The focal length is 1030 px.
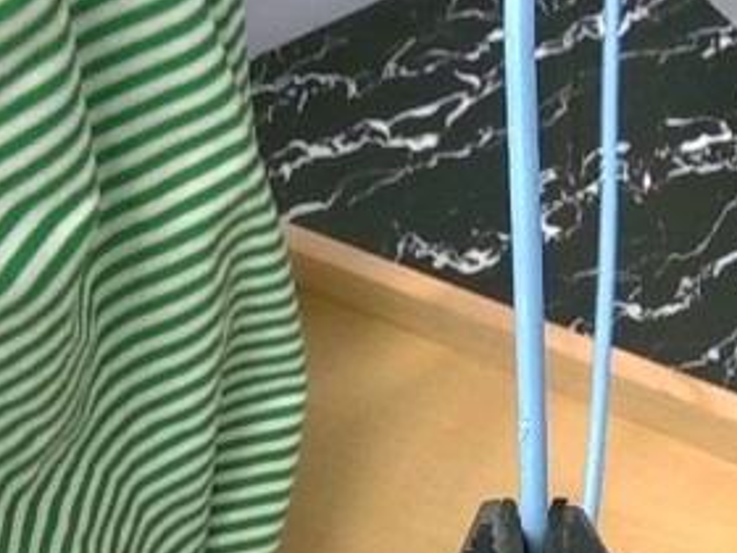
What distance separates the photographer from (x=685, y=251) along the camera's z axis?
2.094ft

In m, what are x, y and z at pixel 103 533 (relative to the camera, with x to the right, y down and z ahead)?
(-0.104, 0.103, 0.425)

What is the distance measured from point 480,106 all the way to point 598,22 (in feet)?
0.38

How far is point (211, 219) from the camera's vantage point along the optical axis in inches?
16.19

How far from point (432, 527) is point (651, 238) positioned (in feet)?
0.77

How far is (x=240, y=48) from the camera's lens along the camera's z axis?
420 mm

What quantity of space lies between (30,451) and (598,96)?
18.67 inches

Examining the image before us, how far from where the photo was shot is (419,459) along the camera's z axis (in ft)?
1.93

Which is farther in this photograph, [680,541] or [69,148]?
[680,541]

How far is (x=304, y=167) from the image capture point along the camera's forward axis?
73.2 centimetres

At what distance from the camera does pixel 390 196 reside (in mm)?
705

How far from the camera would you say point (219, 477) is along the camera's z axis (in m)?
0.48

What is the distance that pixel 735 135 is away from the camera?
68.1 centimetres

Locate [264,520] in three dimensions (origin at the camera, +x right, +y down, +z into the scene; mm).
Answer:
(-48, 113, 486)

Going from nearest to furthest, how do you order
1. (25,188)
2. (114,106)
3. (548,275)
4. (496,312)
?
1. (25,188)
2. (114,106)
3. (496,312)
4. (548,275)

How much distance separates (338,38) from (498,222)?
210 mm

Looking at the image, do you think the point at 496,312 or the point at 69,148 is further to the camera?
the point at 496,312

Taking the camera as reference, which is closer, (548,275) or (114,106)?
(114,106)

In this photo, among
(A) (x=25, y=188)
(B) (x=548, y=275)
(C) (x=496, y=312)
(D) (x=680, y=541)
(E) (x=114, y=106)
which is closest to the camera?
(A) (x=25, y=188)

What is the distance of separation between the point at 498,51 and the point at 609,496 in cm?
35.4

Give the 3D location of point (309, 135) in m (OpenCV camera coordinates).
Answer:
(-0.038, -0.096, 0.747)

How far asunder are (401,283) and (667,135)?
0.739ft

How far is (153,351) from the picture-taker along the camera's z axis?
43.0 centimetres
